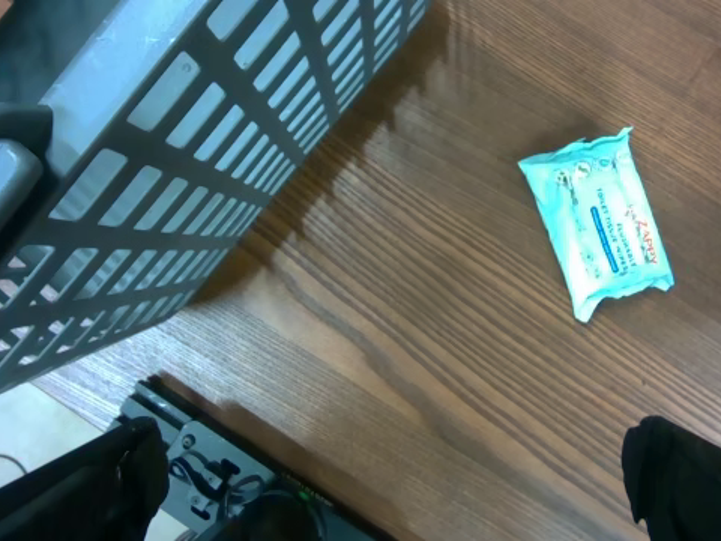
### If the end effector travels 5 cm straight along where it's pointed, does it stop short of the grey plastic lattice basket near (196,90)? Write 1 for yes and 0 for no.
1

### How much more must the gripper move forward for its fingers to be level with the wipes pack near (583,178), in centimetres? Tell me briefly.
26.9 cm.

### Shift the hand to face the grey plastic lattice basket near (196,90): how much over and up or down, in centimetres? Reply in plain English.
6.6 cm to the left and 5.6 cm up, then it's aligned.

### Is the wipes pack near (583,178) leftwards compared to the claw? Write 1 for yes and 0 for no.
0

